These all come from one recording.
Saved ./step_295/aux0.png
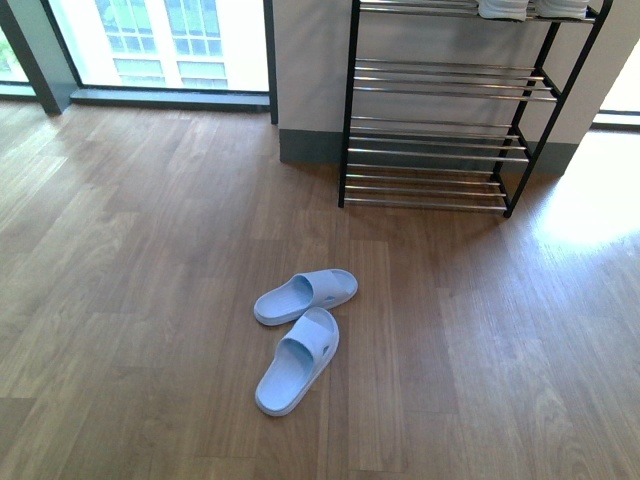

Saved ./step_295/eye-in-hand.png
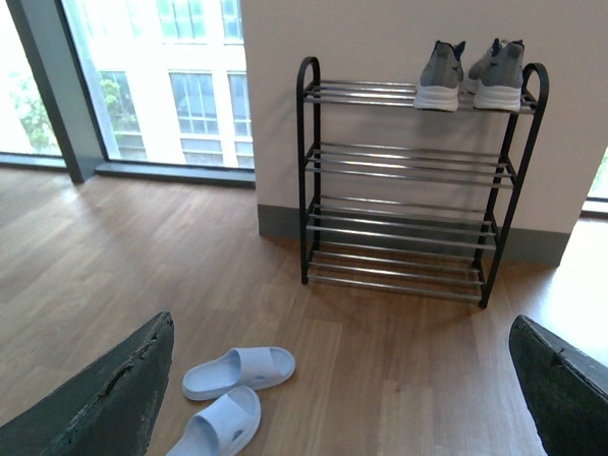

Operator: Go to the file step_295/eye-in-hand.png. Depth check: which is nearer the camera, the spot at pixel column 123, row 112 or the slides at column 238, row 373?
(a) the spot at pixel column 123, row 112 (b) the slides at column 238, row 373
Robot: (b) the slides at column 238, row 373
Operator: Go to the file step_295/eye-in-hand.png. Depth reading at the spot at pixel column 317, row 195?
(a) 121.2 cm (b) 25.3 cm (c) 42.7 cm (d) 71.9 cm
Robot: (a) 121.2 cm
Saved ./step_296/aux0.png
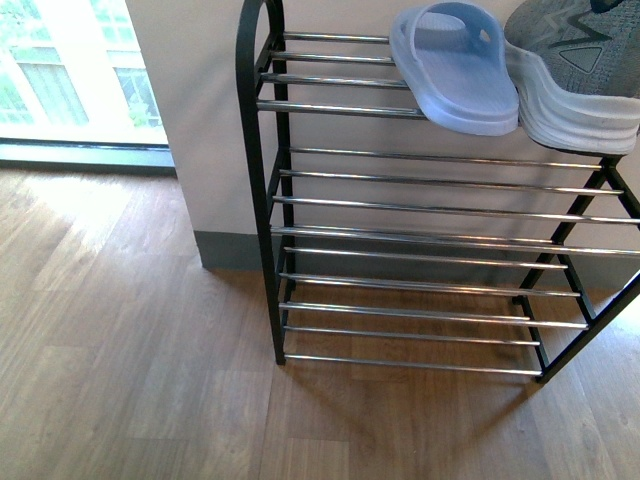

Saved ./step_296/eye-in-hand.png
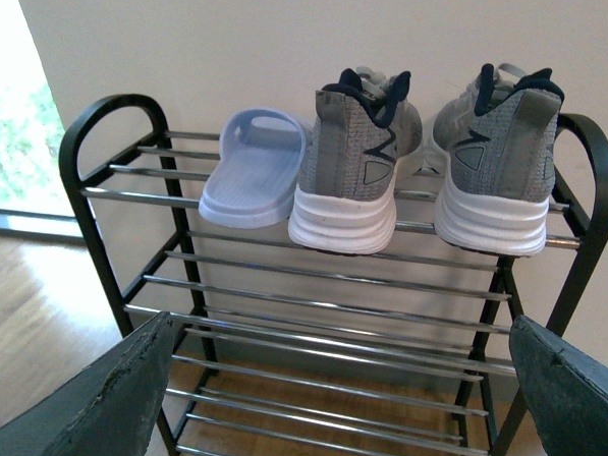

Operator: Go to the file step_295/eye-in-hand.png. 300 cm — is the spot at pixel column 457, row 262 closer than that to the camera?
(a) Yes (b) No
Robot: (a) Yes
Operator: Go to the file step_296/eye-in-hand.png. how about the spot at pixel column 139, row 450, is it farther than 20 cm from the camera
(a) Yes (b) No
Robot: (b) No
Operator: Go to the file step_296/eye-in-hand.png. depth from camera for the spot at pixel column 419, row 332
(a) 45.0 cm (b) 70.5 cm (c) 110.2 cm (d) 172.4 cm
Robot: (b) 70.5 cm
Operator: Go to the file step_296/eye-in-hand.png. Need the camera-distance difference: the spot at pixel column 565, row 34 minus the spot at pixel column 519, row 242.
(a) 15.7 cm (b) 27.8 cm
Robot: (a) 15.7 cm
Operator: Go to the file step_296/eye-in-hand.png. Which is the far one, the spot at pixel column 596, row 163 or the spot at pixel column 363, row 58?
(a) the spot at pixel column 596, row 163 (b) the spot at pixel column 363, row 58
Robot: (b) the spot at pixel column 363, row 58
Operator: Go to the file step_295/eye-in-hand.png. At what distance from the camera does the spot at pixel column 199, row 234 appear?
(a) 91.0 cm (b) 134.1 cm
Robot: (b) 134.1 cm
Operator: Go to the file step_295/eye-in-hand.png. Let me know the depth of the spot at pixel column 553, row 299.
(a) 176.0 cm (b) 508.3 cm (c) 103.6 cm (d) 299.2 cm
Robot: (c) 103.6 cm
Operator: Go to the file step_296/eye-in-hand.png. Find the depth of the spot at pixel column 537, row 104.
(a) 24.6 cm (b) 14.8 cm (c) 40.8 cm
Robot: (a) 24.6 cm
